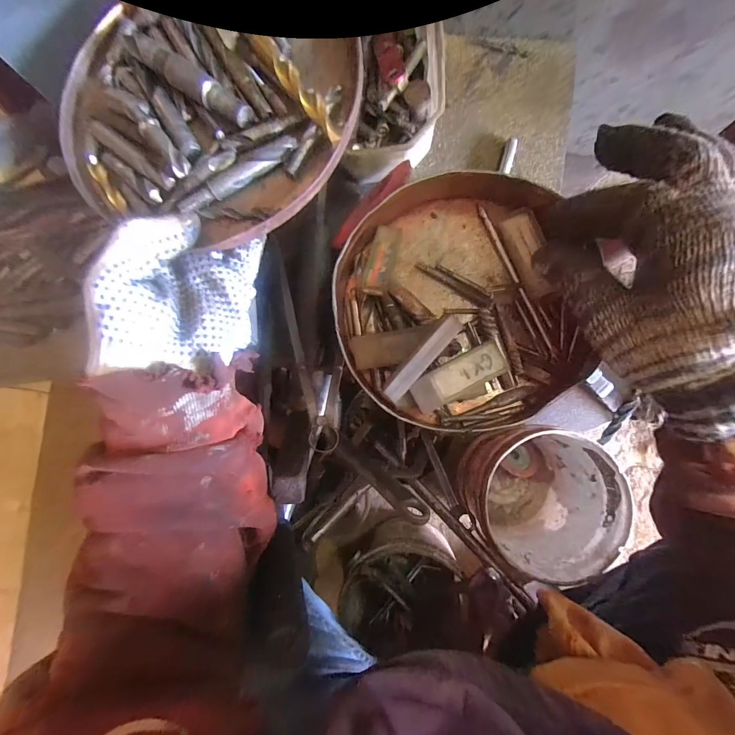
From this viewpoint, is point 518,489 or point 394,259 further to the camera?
point 518,489

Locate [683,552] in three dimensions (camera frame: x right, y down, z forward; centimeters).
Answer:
(24.1, 14.1, 26.3)

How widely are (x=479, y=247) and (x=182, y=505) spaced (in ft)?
0.975

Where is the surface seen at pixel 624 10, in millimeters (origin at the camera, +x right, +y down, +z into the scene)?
(243, -337, 327)

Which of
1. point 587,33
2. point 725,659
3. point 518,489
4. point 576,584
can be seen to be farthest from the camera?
point 518,489

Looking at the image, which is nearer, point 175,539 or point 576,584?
point 175,539

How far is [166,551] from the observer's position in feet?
0.671

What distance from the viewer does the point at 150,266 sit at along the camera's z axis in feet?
0.654

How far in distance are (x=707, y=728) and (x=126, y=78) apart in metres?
0.524

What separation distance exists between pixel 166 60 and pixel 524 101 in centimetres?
33.4

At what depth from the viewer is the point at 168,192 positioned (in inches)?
8.57

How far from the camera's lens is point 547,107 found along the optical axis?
359 millimetres

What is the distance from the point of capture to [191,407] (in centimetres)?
20.8

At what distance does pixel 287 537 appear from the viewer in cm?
31.1

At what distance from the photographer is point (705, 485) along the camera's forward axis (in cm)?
19.8

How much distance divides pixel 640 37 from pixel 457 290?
1.084 ft

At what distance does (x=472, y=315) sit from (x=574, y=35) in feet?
1.034

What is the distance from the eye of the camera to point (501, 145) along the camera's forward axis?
1.169 ft

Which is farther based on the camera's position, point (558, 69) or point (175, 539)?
point (558, 69)

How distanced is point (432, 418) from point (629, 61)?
17.24 inches

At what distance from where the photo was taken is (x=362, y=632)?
1.685 ft

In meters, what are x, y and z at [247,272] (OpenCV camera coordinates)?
(-0.084, -0.067, 0.243)

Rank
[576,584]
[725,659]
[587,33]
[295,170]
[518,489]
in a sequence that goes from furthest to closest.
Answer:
[518,489] → [576,584] → [587,33] → [725,659] → [295,170]
